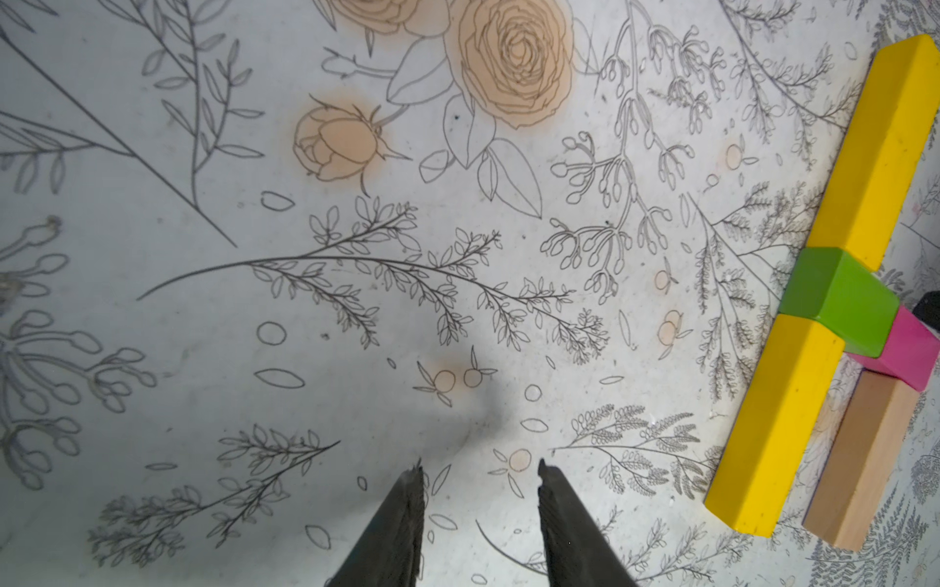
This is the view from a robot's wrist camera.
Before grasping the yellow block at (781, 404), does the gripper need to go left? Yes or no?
No
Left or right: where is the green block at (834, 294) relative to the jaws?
right
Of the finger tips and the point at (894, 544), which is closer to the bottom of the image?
The point at (894, 544)
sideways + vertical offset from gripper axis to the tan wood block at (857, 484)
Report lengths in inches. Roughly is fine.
right 8, down 3
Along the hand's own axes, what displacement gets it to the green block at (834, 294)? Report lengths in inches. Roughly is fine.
right 6, up 1, forward 2
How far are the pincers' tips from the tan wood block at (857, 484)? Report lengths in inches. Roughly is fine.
9
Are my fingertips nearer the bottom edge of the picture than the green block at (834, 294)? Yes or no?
Yes
